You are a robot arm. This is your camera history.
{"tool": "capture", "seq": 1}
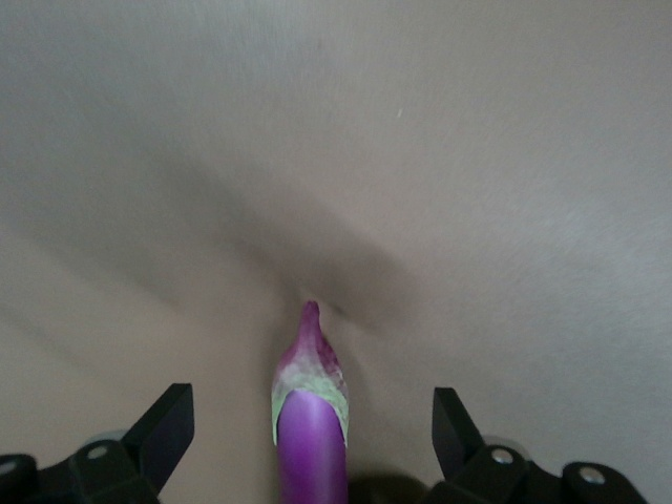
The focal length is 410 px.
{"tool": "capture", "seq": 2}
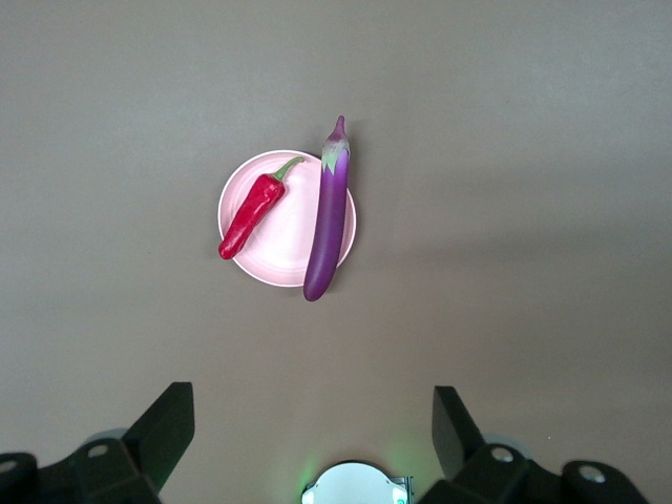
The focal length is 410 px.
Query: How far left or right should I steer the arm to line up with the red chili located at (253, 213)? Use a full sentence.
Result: To line the gripper up with the red chili located at (253, 213), it needs to move 4.3 inches left.
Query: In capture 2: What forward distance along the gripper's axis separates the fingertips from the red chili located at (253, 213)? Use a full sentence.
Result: Along the tool axis, the red chili located at (253, 213) sits beyond the tool tip by 16.2 inches.
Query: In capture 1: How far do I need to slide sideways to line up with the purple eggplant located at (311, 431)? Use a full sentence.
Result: The side offset from the fingertips to the purple eggplant located at (311, 431) works out to 0.1 inches left.
